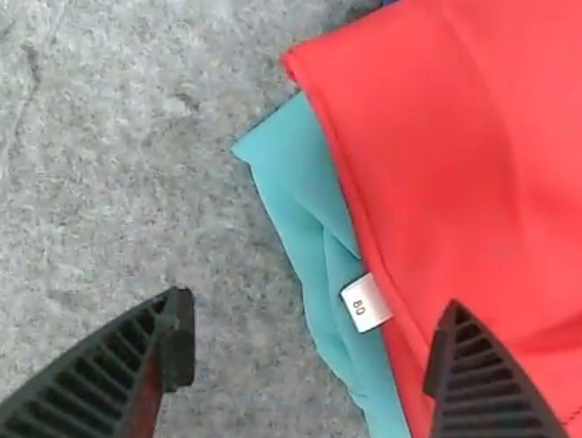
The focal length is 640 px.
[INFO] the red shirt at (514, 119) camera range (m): 0.183
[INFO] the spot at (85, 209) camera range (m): 0.223
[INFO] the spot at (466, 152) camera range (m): 0.182
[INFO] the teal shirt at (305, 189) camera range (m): 0.216
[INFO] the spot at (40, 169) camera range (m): 0.218
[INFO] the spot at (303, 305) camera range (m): 0.244
